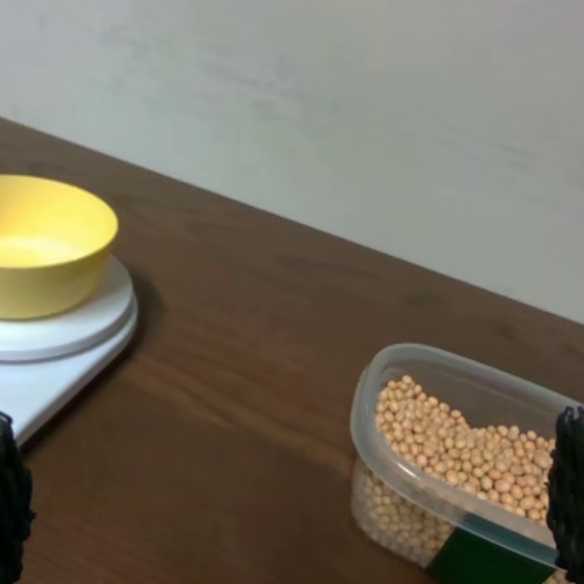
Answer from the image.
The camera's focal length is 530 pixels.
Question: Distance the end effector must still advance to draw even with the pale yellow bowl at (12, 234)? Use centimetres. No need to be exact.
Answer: 27

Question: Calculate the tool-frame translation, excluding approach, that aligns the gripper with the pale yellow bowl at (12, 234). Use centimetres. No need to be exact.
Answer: left 18, down 4

